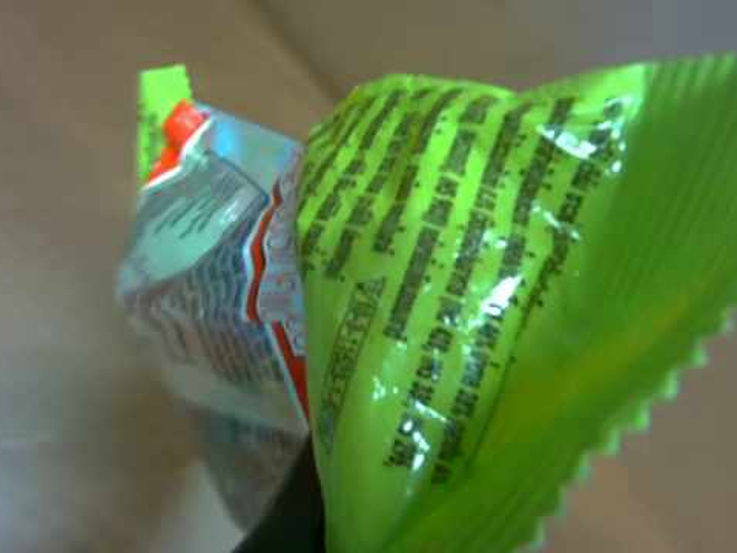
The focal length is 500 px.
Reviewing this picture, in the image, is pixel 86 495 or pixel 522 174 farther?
pixel 86 495

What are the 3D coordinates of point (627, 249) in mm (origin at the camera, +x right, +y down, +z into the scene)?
(32, -3, 62)

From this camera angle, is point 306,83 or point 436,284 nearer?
point 436,284

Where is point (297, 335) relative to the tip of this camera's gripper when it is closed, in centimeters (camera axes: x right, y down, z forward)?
(-0.9, -2.5, -1.3)

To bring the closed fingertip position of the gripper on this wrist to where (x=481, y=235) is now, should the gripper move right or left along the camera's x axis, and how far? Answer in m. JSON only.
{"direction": "right", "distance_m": 0.017}

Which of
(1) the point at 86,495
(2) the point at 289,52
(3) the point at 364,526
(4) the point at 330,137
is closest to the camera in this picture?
(3) the point at 364,526

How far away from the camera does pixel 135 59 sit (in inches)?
10.81

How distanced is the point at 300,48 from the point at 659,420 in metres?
0.335

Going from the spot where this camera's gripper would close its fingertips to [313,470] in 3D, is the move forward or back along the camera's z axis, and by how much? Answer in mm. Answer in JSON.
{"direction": "back", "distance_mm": 22}

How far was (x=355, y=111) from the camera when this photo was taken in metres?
0.082

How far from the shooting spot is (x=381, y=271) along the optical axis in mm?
65

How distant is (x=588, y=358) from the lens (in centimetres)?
6.2

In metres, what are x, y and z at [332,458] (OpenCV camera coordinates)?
(-0.005, 0.023, 0.064)

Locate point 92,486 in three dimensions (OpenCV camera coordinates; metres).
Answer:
(-0.114, 0.087, 0.202)

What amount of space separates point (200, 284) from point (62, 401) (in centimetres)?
15.2

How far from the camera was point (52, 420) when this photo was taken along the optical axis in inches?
7.94

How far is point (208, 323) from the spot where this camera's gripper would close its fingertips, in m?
0.038

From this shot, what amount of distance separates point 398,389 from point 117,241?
219mm

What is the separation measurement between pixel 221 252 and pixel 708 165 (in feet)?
0.260

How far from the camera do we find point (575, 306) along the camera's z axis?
6.3 cm

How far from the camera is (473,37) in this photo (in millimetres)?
258

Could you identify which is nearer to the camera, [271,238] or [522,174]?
[522,174]

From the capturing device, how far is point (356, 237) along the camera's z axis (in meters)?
0.068

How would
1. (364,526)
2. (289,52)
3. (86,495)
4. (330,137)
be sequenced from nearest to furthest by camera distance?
(364,526) < (330,137) < (86,495) < (289,52)

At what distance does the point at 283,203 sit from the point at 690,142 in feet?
0.209

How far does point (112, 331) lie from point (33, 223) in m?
0.061

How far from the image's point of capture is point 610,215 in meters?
0.063
